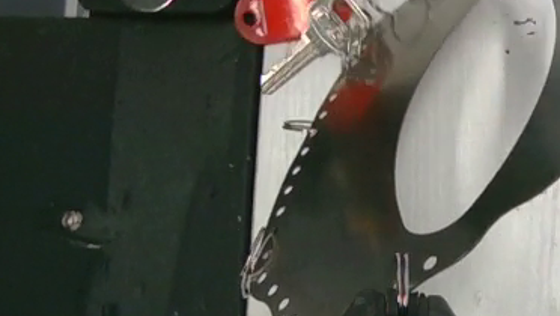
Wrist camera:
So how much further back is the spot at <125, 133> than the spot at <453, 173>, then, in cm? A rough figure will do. 4
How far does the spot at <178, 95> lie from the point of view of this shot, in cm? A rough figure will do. 29
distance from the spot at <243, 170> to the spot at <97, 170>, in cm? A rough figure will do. 6
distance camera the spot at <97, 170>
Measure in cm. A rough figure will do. 30
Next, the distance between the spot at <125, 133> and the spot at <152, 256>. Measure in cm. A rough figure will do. 5
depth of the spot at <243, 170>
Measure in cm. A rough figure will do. 28
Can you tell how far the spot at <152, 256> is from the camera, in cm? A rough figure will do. 29
